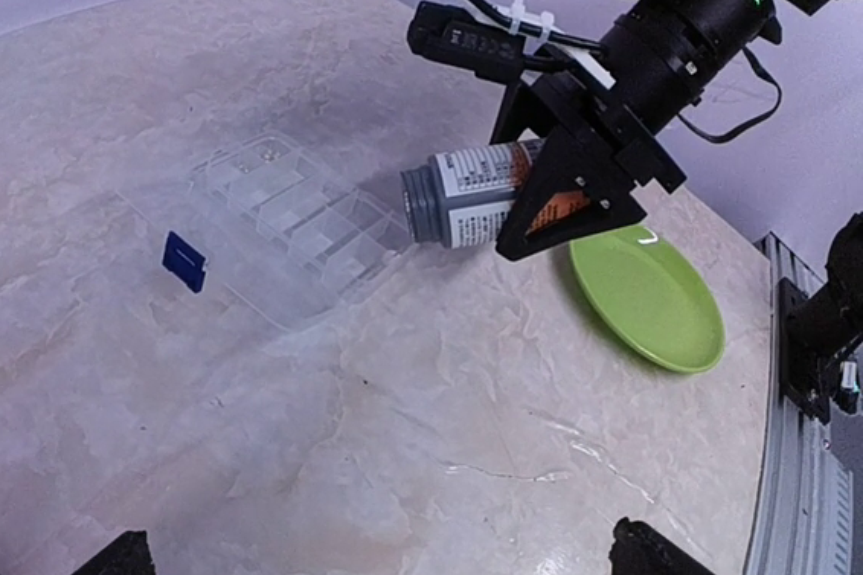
Which side of the gripper, from the camera's view, would a correct description put the labelled bottle at (461, 195) on, left or right?
A) left B) right
=> B
If the labelled bottle at (461, 195) were reflected across the gripper in the camera view, which side of the gripper would it end up on, right or left?
A) left B) right
=> A
